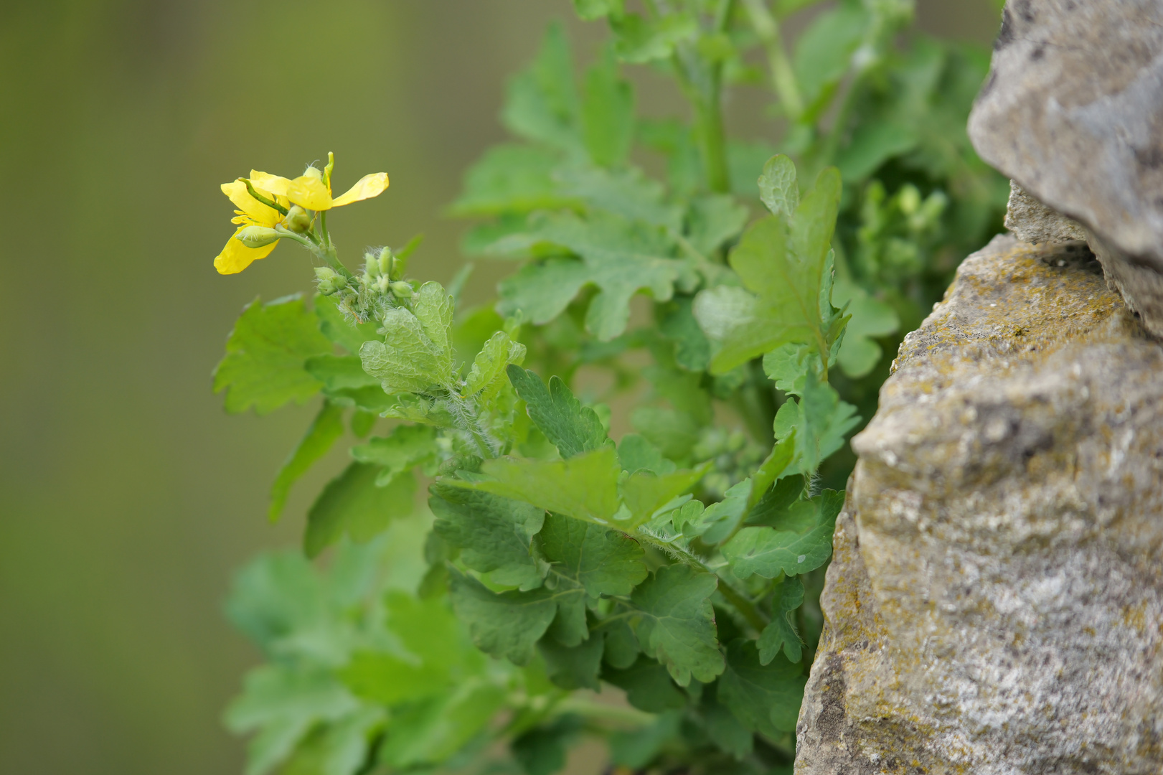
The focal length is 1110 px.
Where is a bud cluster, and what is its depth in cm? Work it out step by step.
Location: (368, 285)
Edge pixels: (320, 292), (408, 283)
Apparent span = sqrt((408 - 320)^2 + (292 - 283)^2) = 88 px
Actual span ≈ 1.3 cm
Depth = focal length * actual span / apparent span = 1110 * 1.3 / 88 = 16.4 cm
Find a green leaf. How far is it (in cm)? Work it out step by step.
Location: (776, 284)
Edge pixels: (720, 372), (839, 175)
Apparent span = sqrt((839 - 720)^2 + (372 - 175)^2) = 230 px
Actual span ≈ 3.2 cm
Depth = focal length * actual span / apparent span = 1110 * 3.2 / 230 = 15.4 cm
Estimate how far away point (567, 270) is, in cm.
21.8
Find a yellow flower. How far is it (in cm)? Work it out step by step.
Location: (284, 196)
Edge pixels: (214, 258), (385, 172)
Apparent span = sqrt((385 - 214)^2 + (258 - 172)^2) = 191 px
Actual span ≈ 2.8 cm
Depth = focal length * actual span / apparent span = 1110 * 2.8 / 191 = 16.3 cm
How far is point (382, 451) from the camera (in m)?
0.188
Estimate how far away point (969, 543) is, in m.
0.148
